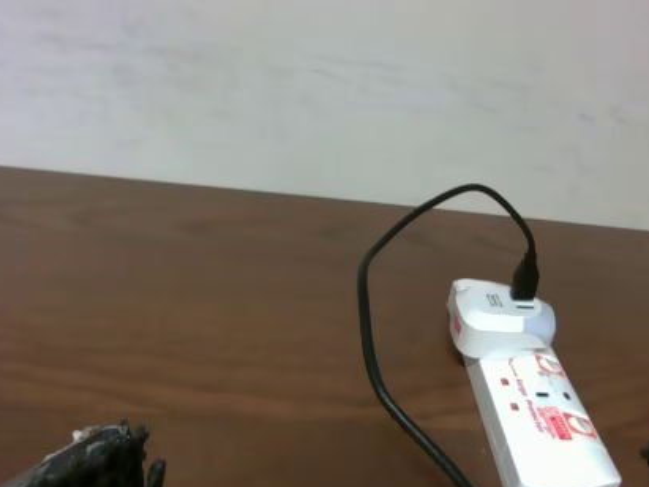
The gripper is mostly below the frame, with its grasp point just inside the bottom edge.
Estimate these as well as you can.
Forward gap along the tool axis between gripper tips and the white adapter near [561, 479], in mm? 129 millimetres
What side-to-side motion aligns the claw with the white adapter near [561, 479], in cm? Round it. 9 centimetres to the right
